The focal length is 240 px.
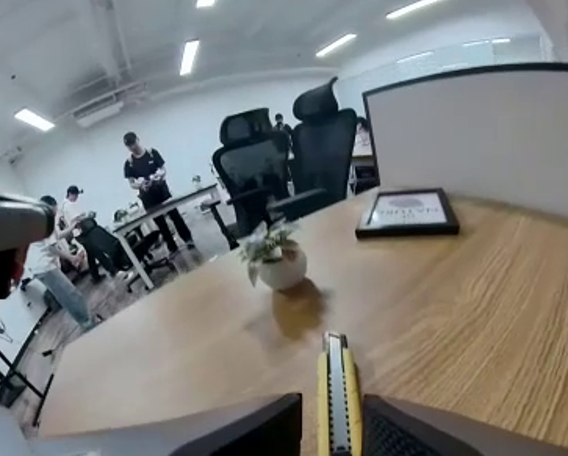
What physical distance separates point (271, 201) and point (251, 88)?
17.013 ft

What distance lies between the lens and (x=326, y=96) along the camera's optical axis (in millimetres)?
1080

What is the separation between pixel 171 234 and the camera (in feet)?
12.099

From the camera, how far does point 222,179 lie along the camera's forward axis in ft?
4.774

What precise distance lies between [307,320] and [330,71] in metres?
7.463

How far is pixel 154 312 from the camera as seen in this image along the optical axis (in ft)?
1.163

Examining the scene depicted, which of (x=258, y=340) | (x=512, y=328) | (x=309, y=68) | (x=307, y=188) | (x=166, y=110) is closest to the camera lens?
(x=512, y=328)

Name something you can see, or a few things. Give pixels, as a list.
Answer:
- utility knife (337, 441)

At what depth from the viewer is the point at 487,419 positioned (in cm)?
7.9

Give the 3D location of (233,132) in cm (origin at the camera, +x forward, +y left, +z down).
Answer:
(139.8, 29.4, -55.1)

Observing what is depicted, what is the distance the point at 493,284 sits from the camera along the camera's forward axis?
0.584 ft

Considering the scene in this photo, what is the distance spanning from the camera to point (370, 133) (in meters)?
0.610

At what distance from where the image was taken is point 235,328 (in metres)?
0.251

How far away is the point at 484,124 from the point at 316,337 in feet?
1.542

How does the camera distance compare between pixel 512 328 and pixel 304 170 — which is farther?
pixel 304 170

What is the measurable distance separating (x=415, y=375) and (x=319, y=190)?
0.833 m

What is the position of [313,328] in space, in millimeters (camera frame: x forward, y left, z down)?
(212, -27, 96)

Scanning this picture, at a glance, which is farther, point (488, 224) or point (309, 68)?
point (309, 68)
